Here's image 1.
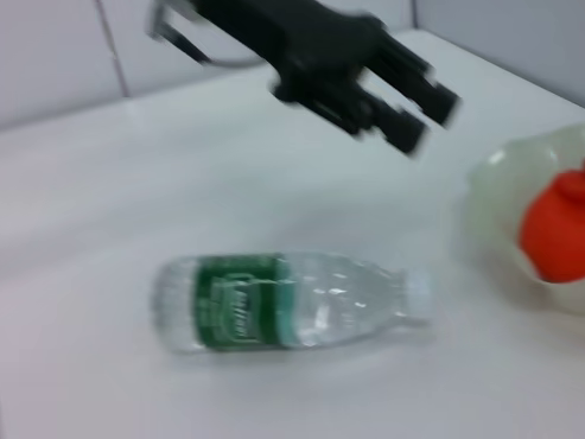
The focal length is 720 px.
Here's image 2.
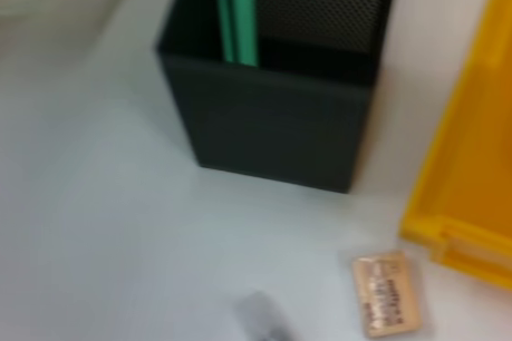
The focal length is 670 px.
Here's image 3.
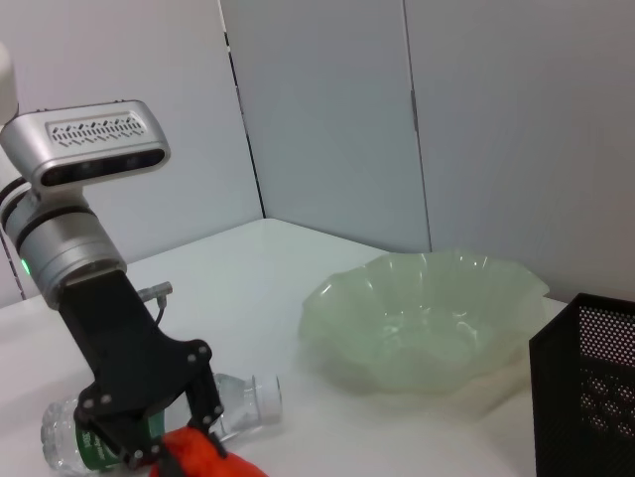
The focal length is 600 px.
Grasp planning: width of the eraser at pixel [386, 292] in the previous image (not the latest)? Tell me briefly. 0.9 inches wide.
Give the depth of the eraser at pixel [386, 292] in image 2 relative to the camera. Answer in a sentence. It's roughly 10.8 inches from the lens.
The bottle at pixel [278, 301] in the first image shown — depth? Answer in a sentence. It's about 17.4 inches away.
